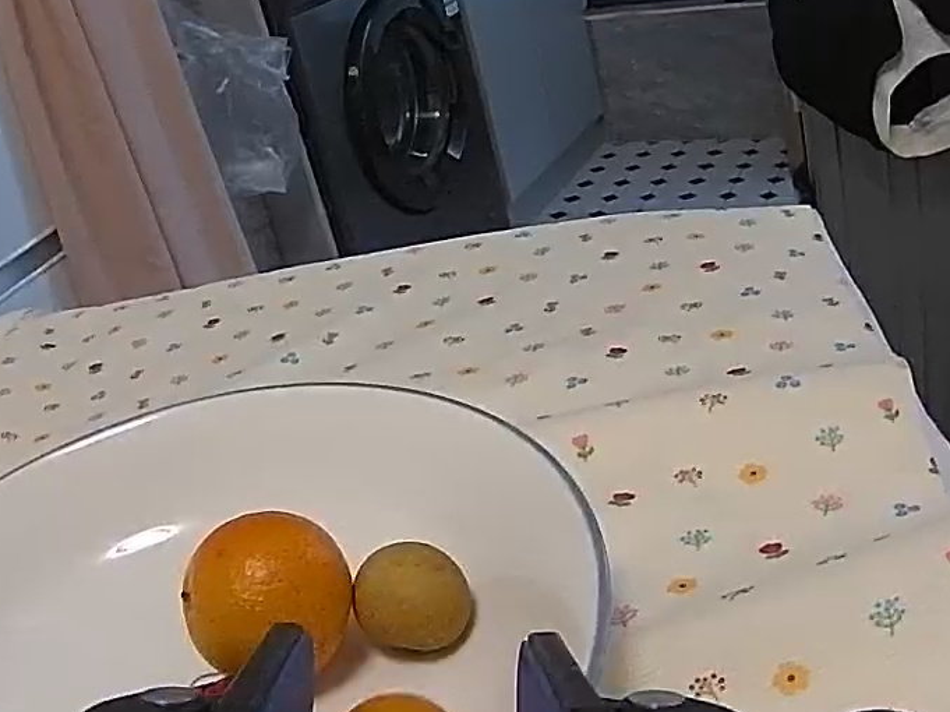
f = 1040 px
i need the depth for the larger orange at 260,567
around 22.8 cm
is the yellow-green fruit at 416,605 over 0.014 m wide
yes
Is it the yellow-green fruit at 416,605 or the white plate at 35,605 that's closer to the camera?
the yellow-green fruit
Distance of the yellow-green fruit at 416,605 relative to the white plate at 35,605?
around 12.1 cm
